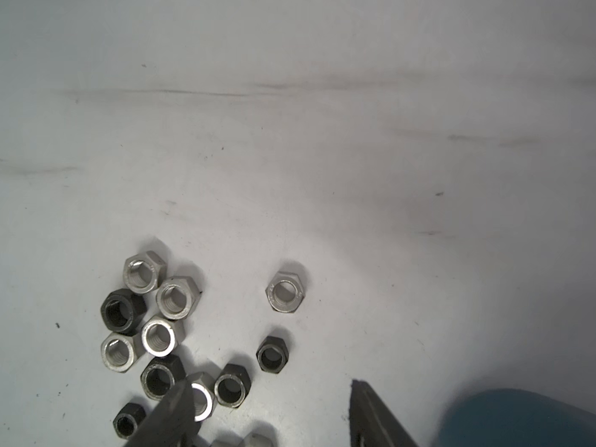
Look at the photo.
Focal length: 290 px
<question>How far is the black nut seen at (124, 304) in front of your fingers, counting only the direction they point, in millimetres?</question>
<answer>86mm</answer>
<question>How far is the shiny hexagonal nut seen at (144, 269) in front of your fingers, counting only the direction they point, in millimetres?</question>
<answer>94mm</answer>
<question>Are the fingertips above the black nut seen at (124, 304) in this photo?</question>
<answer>nope</answer>
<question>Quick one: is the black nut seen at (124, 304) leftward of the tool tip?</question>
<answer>yep</answer>
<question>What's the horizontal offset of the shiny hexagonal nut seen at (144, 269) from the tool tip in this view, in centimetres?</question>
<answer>8.7cm left</answer>
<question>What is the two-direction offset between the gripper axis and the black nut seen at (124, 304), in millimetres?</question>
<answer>100mm left / 35mm down</answer>
